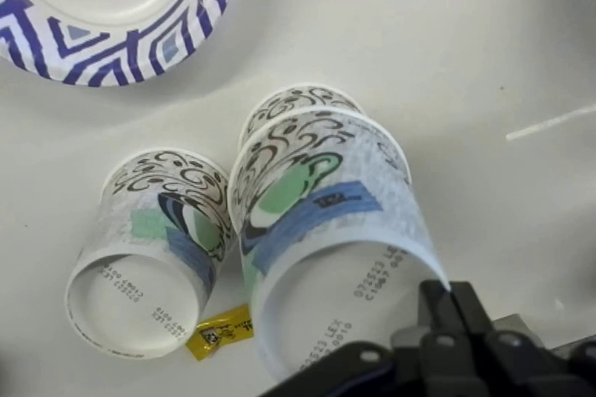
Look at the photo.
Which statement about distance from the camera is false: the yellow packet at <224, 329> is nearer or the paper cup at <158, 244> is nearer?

The yellow packet is nearer.

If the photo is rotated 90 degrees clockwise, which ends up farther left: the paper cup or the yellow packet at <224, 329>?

The yellow packet.

